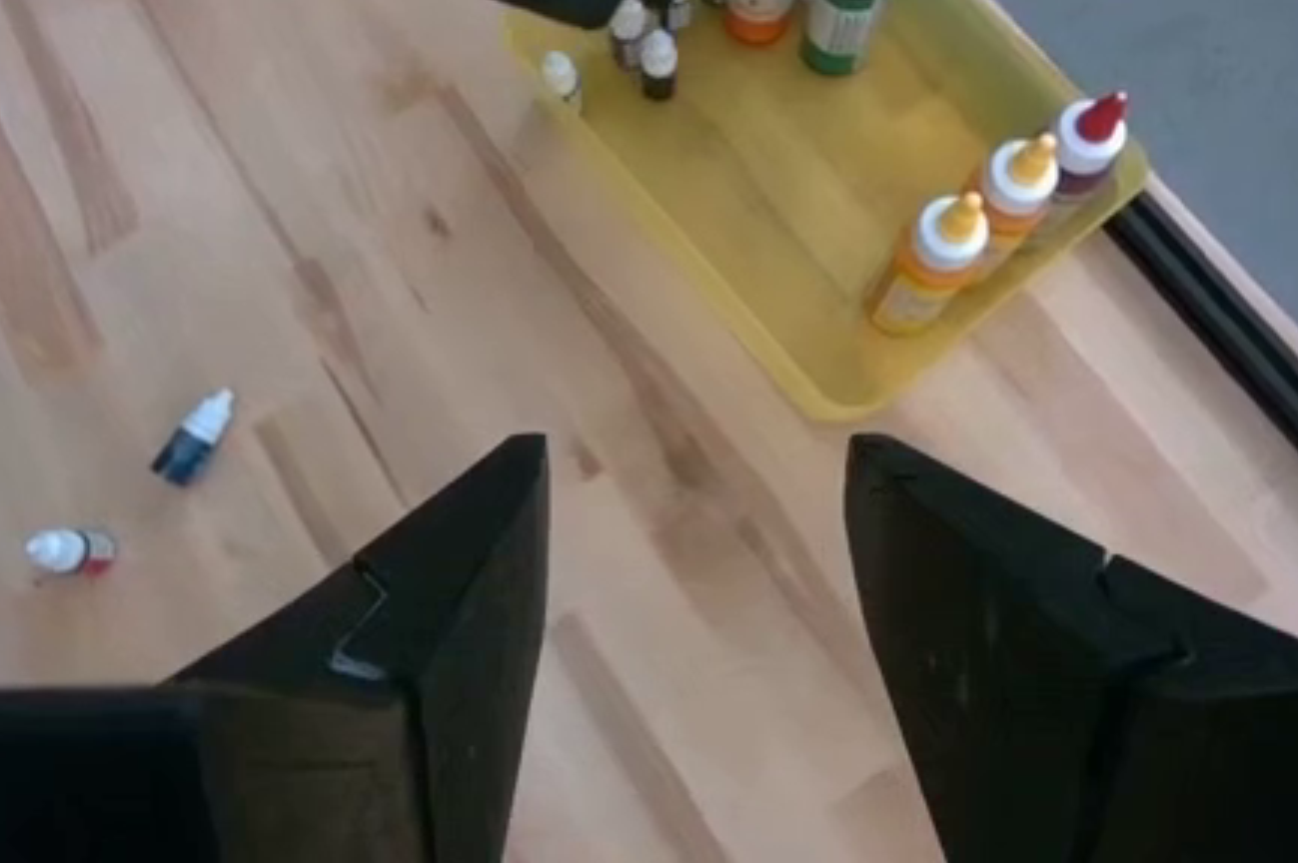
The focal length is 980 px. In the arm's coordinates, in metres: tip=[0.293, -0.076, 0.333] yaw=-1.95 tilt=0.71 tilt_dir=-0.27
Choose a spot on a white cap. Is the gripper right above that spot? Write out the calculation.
White cap: pixel (660, 46)
Where the gripper would land: (720, 623)
Gap right in the image: about -0.019 m
Gap up in the image: about 0.270 m
Image right, in the arm's axes = (cos(yaw), sin(yaw)) = (cos(-1.95), sin(-1.95)) = (-0.370, -0.929)
Image up, in the arm's axes = (-sin(yaw), cos(yaw)) = (0.929, -0.370)
Move = gap right * image right + gap up * image up = -0.019 * (-0.370, -0.929) + 0.270 * (0.929, -0.370) = (0.258, -0.082) m
Goal = tip + move = (0.293, -0.076) + (0.258, -0.082) = (0.551, -0.158) m
Length of the move = sqrt(0.258^2 + (-0.082)^2) = 0.271 m
Lined up (within 0.02 m)? 0.271 >= 0.02, so no
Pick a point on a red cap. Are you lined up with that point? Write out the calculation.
Red cap: pixel (1098, 118)
Where the gripper would land: (720, 623)
Gap right in the image: about 0.158 m
Gap up in the image: about 0.187 m
Image right, in the arm's axes = (cos(yaw), sin(yaw)) = (cos(-1.95), sin(-1.95)) = (-0.370, -0.929)
Image up, in the arm's axes = (-sin(yaw), cos(yaw)) = (0.929, -0.370)
Move = gap right * image right + gap up * image up = 0.158 * (-0.370, -0.929) + 0.187 * (0.929, -0.370) = (0.115, -0.216) m
Goal = tip + move = (0.293, -0.076) + (0.115, -0.216) = (0.408, -0.292) m
Length of the move = sqrt(0.115^2 + (-0.216)^2) = 0.245 m
Lined up (within 0.02 m)? 0.245 >= 0.02, so no
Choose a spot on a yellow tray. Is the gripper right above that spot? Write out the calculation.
Yellow tray: pixel (771, 172)
Where the gripper would land: (720, 623)
Gap right in the image: about 0.034 m
Gap up in the image: about 0.221 m
Image right, in the arm's axes = (cos(yaw), sin(yaw)) = (cos(-1.95), sin(-1.95)) = (-0.370, -0.929)
Image up, in the arm's axes = (-sin(yaw), cos(yaw)) = (0.929, -0.370)
Move = gap right * image right + gap up * image up = 0.034 * (-0.370, -0.929) + 0.221 * (0.929, -0.370) = (0.193, -0.113) m
Goal = tip + move = (0.293, -0.076) + (0.193, -0.113) = (0.486, -0.189) m
Length of the move = sqrt(0.193^2 + (-0.113)^2) = 0.224 m
Lined up (within 0.02 m)? 0.224 >= 0.02, so no
